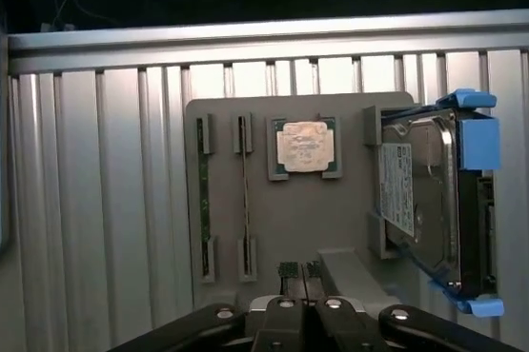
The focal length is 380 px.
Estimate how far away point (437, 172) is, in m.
0.208
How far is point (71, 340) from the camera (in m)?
0.346
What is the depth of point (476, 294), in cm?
19.4
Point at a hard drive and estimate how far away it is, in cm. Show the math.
Pixel: (437, 203)
Endpoints: (437, 109), (437, 282)
Size in the image = 282 - 109 = 173 px
True size: about 10.0 cm
Distance = focal length * true size / size in the image = 380 * 10.0 / 173 = 22.0 cm
